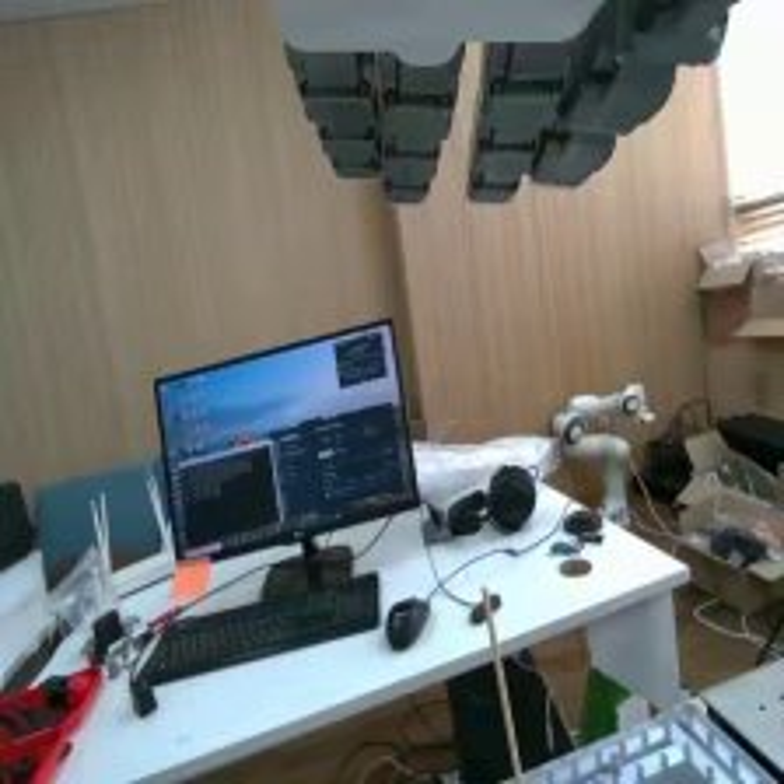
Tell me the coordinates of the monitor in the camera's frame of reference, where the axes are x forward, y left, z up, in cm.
(107.5, 23.5, -8.2)
